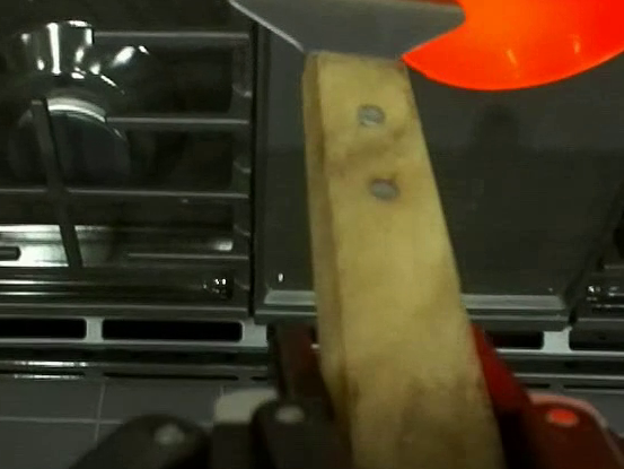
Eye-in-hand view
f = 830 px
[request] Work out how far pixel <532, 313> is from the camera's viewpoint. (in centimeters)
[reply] 63.0
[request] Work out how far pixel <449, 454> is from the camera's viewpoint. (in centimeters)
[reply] 13.7
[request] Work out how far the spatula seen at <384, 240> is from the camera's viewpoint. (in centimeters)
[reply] 17.2
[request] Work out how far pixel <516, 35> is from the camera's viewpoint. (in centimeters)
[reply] 37.5
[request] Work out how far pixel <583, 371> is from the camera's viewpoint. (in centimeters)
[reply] 67.8
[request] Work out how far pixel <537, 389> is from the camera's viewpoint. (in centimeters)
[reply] 68.4
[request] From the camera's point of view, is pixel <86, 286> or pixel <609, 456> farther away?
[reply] pixel <86, 286>
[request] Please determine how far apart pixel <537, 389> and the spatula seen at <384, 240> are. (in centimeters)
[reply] 55.2
